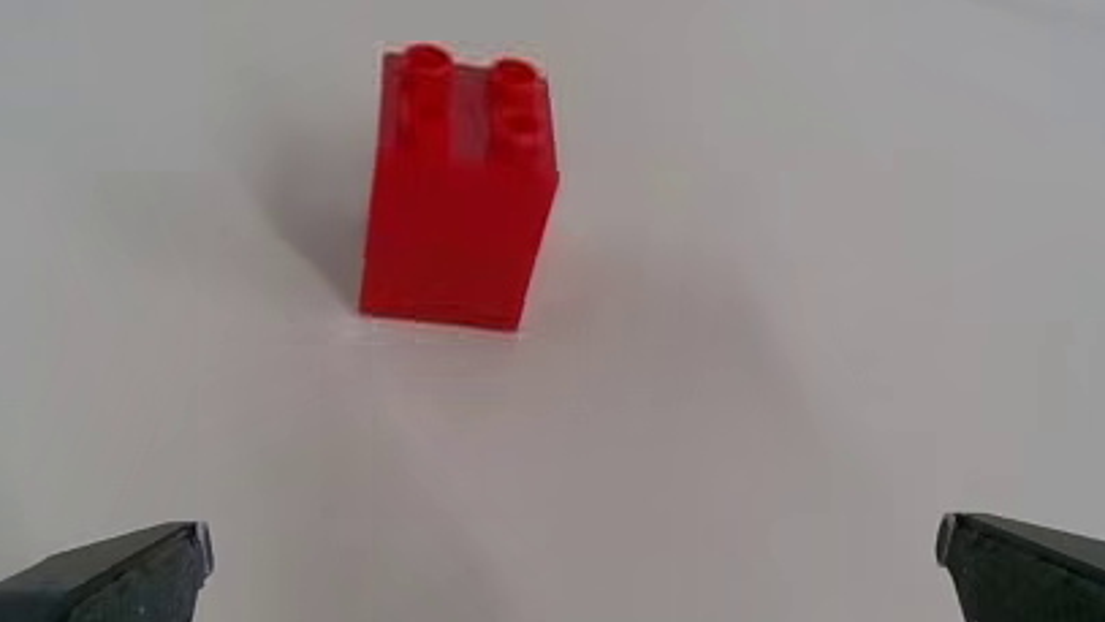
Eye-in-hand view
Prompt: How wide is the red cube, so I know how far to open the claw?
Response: about 3.1 cm

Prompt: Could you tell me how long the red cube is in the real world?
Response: about 4.8 cm

